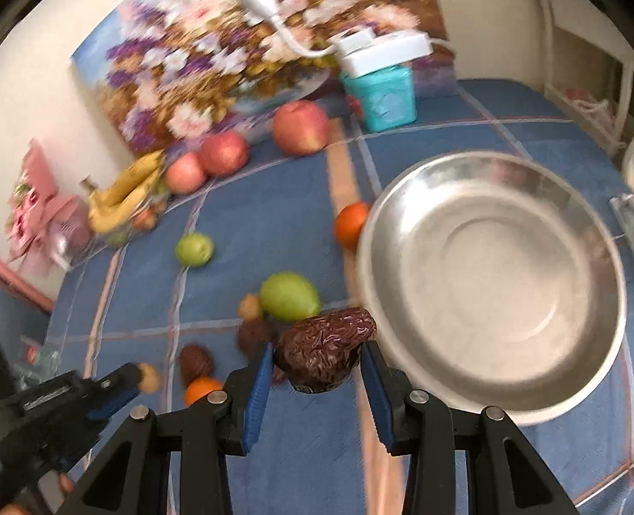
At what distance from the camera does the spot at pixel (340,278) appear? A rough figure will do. About 0.22m from the camera.
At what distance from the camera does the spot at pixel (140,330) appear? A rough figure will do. About 0.27m from the camera.
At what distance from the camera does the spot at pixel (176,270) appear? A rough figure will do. About 0.29m from the camera.
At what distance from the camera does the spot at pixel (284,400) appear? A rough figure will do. About 0.17m from the camera.
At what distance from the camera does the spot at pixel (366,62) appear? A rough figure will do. About 0.24m from the camera.
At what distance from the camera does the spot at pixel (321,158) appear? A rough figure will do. About 0.31m from the camera.
